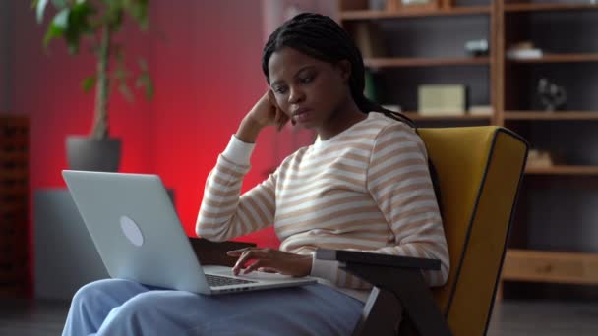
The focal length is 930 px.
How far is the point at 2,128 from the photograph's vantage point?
458 centimetres

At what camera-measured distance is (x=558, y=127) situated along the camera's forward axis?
4.78 m

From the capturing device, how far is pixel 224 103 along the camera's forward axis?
523 cm

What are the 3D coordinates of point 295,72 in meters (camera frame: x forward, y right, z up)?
(1.85, -0.01, 0.19)

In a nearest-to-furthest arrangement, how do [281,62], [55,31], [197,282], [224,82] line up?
[197,282]
[281,62]
[55,31]
[224,82]

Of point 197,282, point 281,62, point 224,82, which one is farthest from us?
point 224,82

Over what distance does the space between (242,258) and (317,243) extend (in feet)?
0.63

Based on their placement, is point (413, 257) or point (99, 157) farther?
point (99, 157)

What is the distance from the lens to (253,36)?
5145 mm

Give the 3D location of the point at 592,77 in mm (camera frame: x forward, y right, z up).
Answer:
(4715, 1485, 460)

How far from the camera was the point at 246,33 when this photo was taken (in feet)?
16.9

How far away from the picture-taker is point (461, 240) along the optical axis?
1818 millimetres

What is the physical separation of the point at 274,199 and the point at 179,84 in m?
3.32

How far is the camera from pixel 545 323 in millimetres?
3924

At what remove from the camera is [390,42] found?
5.01 m

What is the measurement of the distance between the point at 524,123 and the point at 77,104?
2.43 m

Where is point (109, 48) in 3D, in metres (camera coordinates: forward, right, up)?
(4.49, -0.91, 0.58)

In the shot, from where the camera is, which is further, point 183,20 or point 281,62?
point 183,20

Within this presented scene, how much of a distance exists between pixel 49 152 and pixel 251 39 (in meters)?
1.27

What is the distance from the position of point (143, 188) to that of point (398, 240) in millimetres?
499

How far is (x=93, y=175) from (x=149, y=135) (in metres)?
3.75

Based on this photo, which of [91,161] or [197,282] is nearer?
[197,282]

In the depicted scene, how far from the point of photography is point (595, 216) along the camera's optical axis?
15.6 feet
